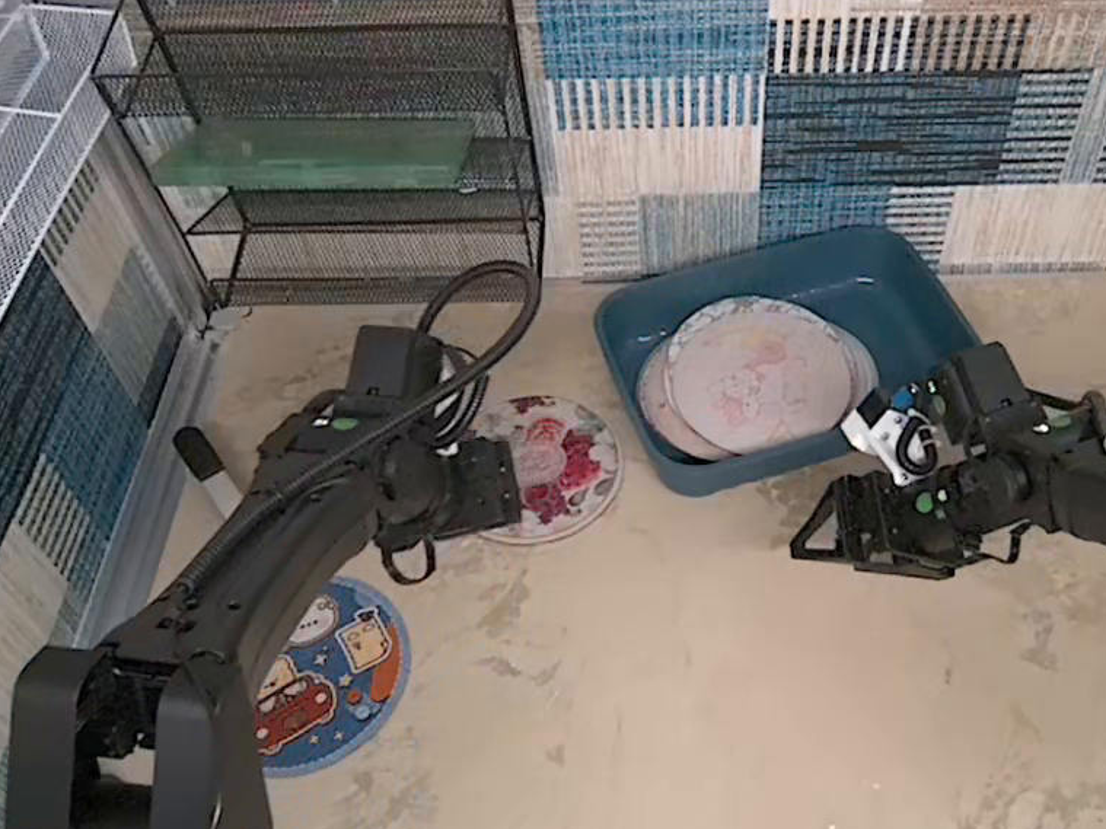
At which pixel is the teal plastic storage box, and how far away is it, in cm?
(917, 328), 117.2 cm
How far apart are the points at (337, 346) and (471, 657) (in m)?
0.406
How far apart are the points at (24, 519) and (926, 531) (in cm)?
75.9
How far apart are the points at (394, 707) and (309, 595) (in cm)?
39.6
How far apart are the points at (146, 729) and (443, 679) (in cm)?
46.3
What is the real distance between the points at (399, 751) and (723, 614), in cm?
29.1
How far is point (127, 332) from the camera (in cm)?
114.6
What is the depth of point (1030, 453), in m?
0.703
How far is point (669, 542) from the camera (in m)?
1.032
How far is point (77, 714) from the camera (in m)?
0.459
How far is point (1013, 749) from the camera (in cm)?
90.3
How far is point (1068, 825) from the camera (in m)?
0.863
